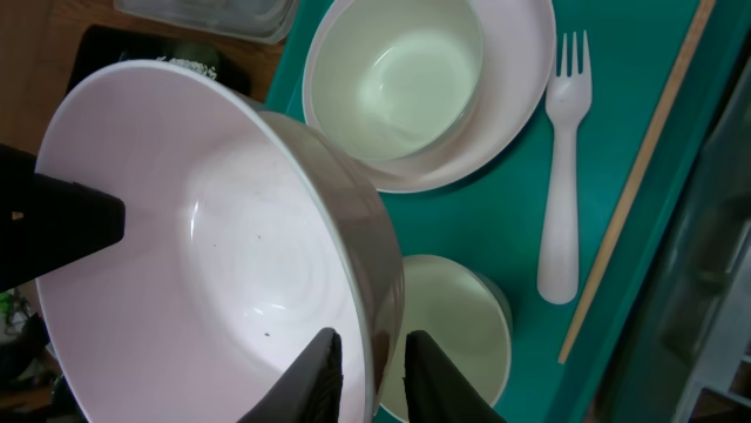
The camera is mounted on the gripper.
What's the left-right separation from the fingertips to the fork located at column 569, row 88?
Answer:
It comes to 117 millimeters right.
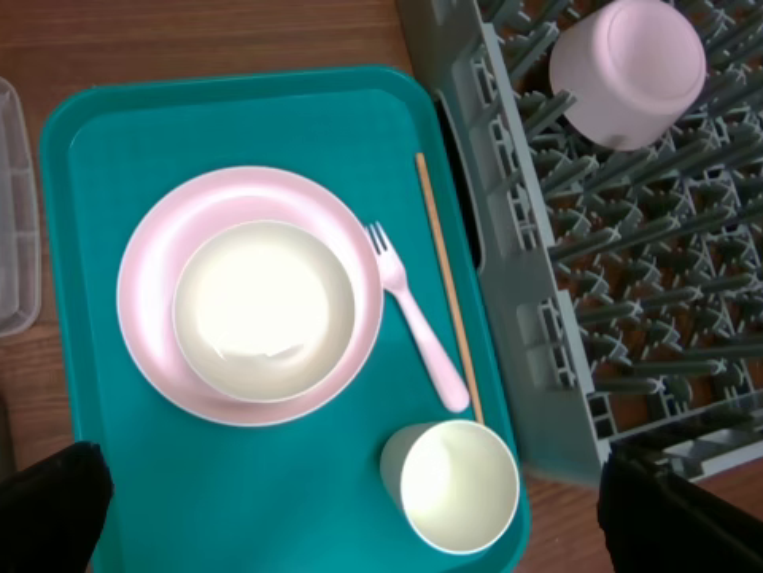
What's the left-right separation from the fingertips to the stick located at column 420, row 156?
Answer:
It comes to 53 millimeters right.
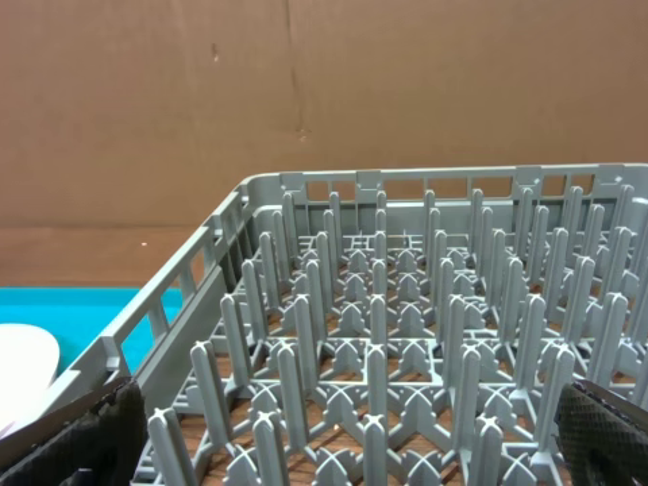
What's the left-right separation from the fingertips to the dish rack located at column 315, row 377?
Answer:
It comes to 28 millimeters left.
